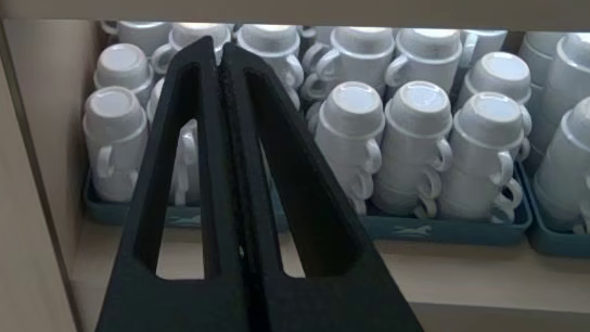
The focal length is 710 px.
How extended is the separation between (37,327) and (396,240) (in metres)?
0.451

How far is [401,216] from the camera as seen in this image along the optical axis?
895 mm

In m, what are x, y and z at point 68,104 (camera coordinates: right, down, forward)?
(-0.249, -0.067, 0.750)

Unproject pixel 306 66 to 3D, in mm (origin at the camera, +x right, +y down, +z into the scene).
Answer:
(11, -118, 847)

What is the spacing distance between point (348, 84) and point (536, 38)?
0.250 meters

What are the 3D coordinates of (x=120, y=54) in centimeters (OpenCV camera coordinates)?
(-20.6, -13.2, 81.5)

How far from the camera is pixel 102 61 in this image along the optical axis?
808mm

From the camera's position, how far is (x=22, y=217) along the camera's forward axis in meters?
0.687

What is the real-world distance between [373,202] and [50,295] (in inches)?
15.79

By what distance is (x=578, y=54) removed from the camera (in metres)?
0.839

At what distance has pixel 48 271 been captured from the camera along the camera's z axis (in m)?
0.764

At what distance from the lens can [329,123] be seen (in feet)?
2.632

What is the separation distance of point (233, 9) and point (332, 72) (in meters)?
0.328

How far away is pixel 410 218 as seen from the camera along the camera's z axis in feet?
2.869

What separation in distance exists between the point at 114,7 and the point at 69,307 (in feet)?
1.468

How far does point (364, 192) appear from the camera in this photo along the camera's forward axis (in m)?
0.854

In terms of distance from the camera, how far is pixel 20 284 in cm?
78.3
